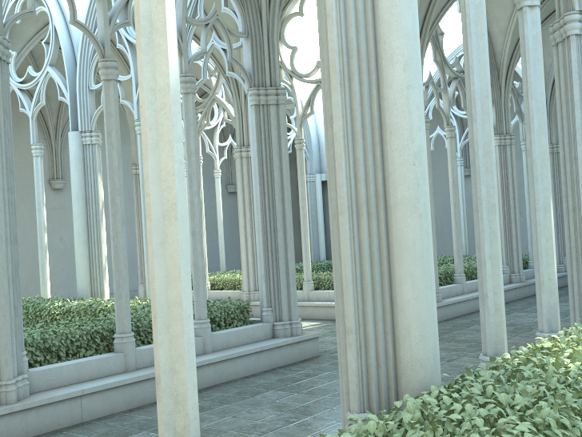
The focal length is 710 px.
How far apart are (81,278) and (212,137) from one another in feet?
49.8

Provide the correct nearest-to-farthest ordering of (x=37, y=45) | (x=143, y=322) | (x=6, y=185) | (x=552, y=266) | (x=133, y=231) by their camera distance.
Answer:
(x=552, y=266) < (x=6, y=185) < (x=143, y=322) < (x=37, y=45) < (x=133, y=231)

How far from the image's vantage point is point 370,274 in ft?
13.3

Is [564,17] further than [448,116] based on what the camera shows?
No

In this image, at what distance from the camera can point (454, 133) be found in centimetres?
1565

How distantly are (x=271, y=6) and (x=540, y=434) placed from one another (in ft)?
28.4

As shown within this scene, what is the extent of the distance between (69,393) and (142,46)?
17.5 ft

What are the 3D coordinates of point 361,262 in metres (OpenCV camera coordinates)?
(0.40, 0.25, 4.05)

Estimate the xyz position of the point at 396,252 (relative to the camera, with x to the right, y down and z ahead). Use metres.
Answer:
(0.61, 0.19, 4.05)

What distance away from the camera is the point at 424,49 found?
14269mm

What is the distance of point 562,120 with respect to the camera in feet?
26.5

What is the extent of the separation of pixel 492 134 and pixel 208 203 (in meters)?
22.4

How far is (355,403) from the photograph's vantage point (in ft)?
13.1

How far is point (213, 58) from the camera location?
56.2 ft

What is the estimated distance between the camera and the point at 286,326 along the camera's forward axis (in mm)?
10464

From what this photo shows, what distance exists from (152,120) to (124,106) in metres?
17.2

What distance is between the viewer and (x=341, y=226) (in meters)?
4.04

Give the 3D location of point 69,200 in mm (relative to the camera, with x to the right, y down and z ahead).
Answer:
(-7048, -572, 22591)

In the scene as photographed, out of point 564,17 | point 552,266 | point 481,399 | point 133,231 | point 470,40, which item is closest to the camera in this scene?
point 481,399

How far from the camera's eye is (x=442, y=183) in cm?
2783

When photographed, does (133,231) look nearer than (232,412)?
No

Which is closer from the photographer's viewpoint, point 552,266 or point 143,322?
point 552,266

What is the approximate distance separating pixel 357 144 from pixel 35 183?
12.0 meters
